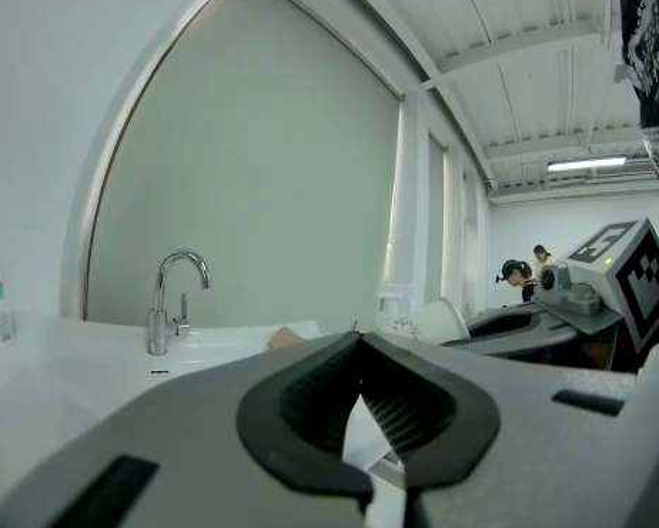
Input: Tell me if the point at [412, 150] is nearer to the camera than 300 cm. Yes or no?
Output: Yes
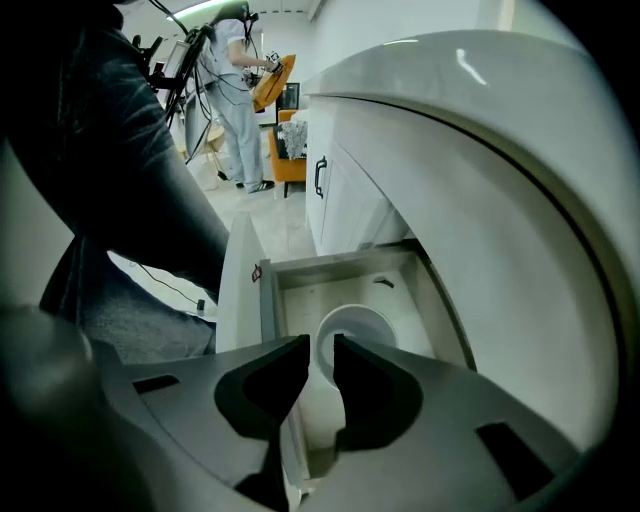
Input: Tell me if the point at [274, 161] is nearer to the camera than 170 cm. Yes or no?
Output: Yes
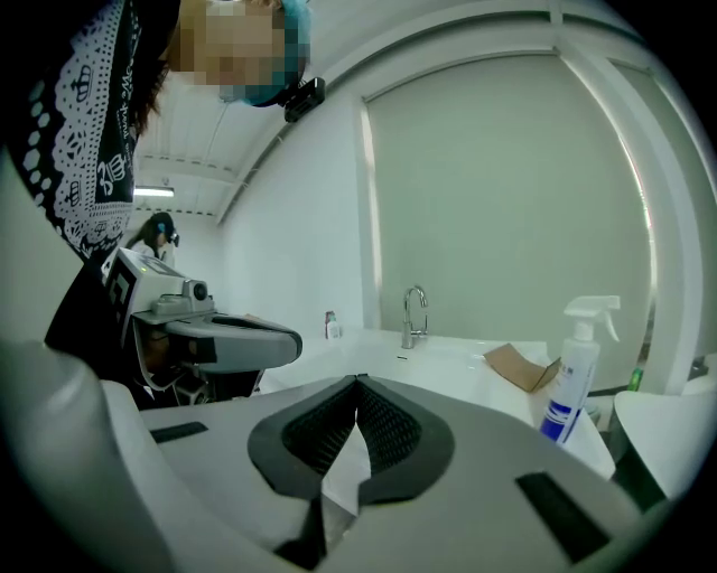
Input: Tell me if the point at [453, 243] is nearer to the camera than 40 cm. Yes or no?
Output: No
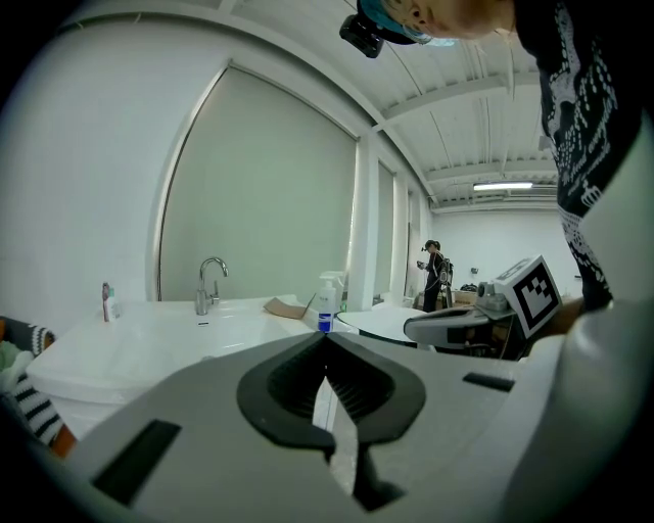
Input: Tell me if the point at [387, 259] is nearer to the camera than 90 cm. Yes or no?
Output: No
